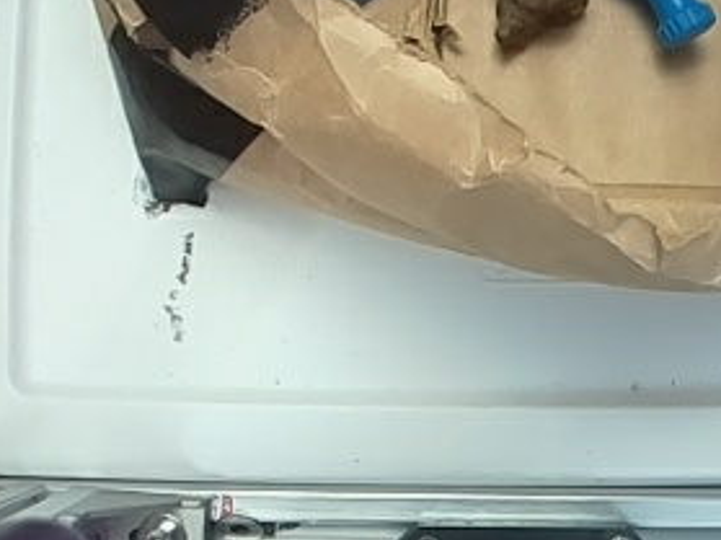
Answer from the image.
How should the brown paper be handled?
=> Grip its crumpled edge gently and lift slowly so that it doesn't tear.
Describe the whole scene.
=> A crumpled brown paper item with black areas rests on a white surface with a raised rim and some dark marks. A brown lump and part of a blue object can be seen at the top. Metallic and black hardware runs along the bottom edge.
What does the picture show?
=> It shows crumpled brown paper with black patches on a white surface, with a blue object and a brown lump at the top.
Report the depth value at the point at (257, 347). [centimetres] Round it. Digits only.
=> 28
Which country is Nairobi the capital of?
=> Nairobi is the capital of Kenya.
